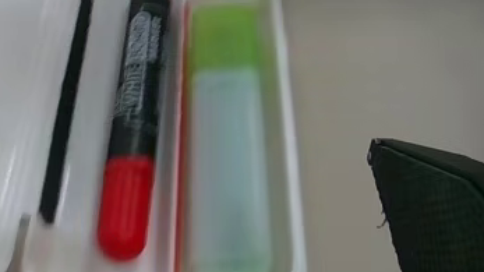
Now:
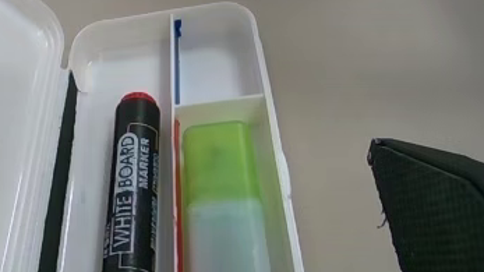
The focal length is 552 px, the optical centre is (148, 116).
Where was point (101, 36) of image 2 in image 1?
out of view
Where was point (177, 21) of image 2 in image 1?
out of view
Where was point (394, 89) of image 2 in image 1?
out of view
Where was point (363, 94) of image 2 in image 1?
out of view
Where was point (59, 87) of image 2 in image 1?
out of view
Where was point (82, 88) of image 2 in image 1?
out of view
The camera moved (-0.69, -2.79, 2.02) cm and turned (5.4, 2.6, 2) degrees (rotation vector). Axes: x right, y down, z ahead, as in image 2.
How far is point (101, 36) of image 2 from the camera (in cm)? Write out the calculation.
Match in image 1: out of view, so can't triangulate
Depth ≈ 27.1 cm
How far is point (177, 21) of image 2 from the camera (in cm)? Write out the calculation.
Match in image 1: out of view, so can't triangulate
Depth ≈ 26.2 cm
